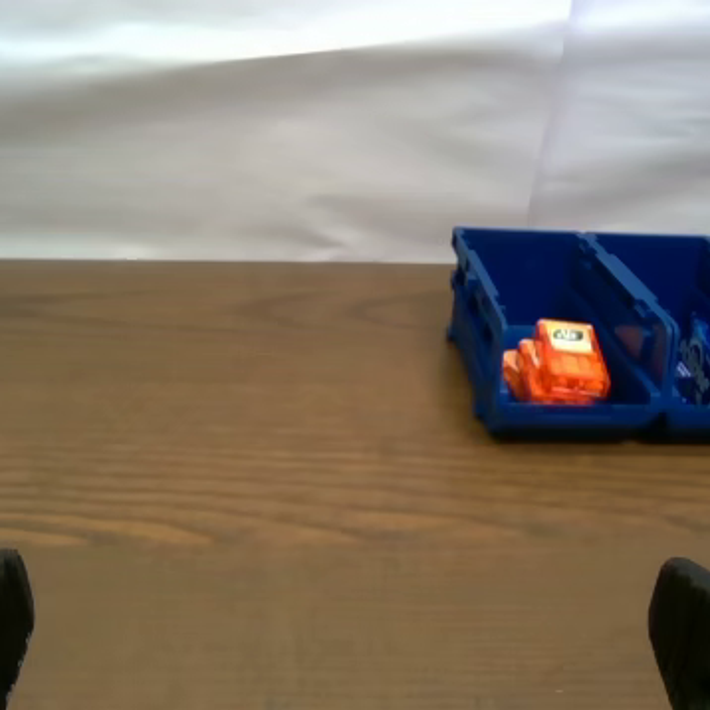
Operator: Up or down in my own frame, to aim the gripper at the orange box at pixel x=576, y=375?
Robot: down
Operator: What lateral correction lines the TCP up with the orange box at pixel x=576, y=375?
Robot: 13.1 cm right
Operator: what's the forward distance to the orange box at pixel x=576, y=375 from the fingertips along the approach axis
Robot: 27.8 cm
